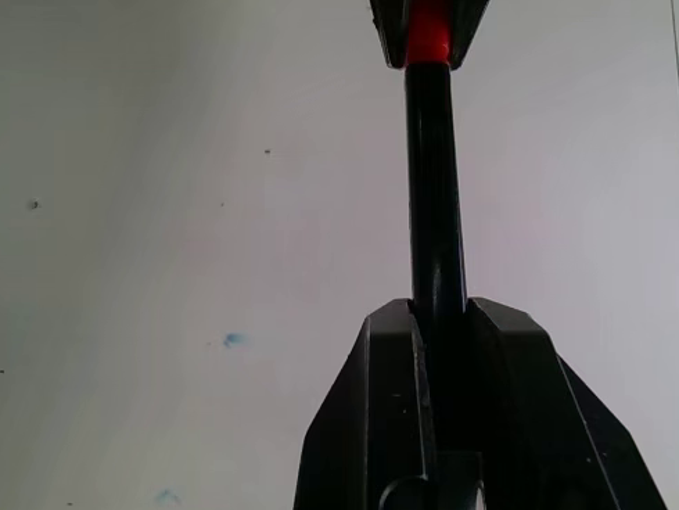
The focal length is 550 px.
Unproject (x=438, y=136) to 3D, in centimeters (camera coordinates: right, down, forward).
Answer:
(1.8, -2.2, 10.2)

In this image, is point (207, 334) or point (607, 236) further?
point (607, 236)

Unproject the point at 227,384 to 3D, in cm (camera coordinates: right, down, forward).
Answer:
(-2.9, 3.4, 14.3)

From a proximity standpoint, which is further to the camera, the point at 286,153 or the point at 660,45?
the point at 660,45

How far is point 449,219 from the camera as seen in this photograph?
96 mm

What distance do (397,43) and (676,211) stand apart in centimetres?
20.4

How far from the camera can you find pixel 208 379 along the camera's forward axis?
0.463ft

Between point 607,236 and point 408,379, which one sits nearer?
point 408,379

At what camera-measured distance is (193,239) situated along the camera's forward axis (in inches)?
5.93

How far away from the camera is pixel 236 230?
0.512 feet

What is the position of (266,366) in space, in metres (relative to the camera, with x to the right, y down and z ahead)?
(-0.020, 0.030, 0.148)

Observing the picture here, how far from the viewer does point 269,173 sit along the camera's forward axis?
165 millimetres

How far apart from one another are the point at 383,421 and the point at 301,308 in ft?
0.315

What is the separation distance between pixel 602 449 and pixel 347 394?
1.21 inches

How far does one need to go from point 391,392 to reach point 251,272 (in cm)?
9.5

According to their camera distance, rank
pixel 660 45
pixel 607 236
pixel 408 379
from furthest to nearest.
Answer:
pixel 660 45 → pixel 607 236 → pixel 408 379

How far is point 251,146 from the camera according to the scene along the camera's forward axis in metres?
0.166

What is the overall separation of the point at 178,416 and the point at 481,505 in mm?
87

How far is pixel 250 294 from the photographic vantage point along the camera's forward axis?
0.152 meters

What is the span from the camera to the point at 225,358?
14.4 cm

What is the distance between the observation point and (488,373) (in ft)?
0.244

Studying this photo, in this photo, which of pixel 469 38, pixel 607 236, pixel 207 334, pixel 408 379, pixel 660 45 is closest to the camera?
pixel 408 379

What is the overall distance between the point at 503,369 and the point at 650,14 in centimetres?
30.2
